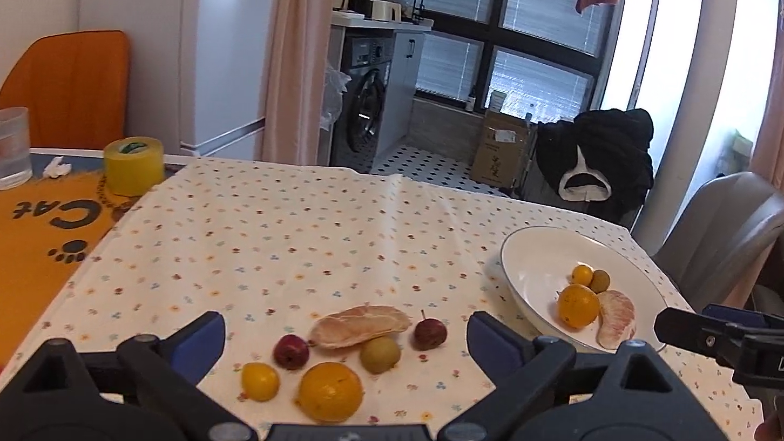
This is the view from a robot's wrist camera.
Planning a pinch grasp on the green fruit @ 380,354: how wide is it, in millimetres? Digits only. 30
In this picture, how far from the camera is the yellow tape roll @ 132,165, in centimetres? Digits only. 42.7
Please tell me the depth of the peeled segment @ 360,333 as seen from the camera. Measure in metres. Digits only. 0.278
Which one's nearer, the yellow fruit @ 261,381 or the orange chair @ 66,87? yellow fruit
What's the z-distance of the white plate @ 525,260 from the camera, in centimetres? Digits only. 39.8
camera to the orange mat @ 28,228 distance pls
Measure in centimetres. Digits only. 35.1
